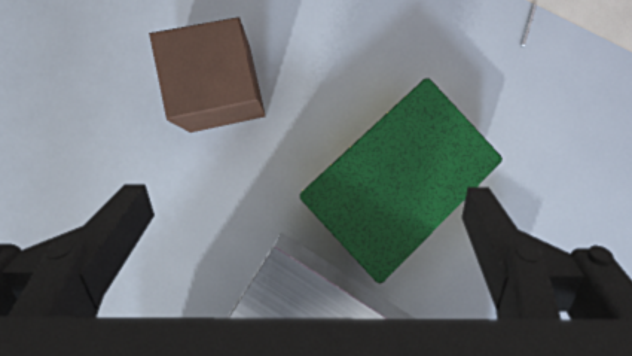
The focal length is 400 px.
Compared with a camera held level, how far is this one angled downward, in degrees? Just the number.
87
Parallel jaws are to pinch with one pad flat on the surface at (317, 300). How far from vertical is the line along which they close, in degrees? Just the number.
0
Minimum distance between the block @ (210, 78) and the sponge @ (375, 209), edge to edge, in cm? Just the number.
5
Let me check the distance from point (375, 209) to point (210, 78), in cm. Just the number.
11
